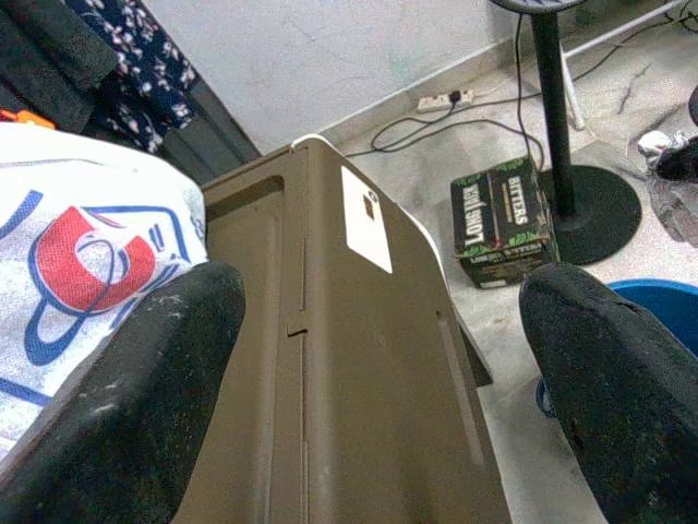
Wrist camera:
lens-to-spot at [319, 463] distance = 8.5 inches
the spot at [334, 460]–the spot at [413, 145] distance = 49.5 inches
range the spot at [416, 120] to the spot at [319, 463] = 53.4 inches
